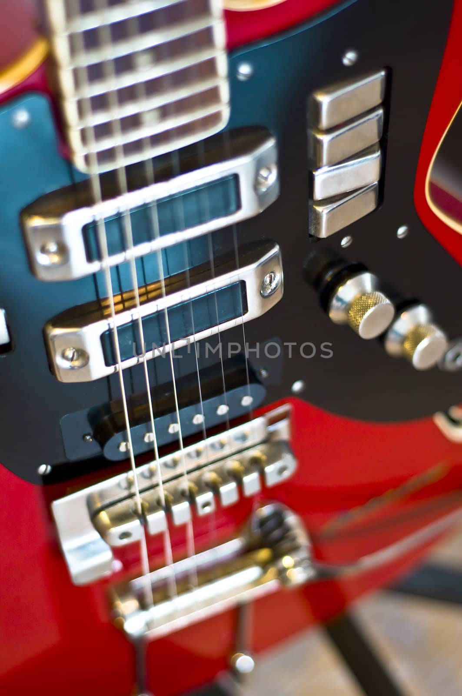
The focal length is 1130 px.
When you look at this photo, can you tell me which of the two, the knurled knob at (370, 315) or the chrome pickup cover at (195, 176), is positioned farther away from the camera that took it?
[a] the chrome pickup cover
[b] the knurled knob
b

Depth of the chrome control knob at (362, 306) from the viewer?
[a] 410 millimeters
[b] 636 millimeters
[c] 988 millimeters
a

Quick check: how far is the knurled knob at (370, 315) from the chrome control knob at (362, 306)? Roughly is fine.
5 millimeters.

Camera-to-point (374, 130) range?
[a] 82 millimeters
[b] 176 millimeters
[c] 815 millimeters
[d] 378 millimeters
d

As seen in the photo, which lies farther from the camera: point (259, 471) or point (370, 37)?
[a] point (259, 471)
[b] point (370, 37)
a

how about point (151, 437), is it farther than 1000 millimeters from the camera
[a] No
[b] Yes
a

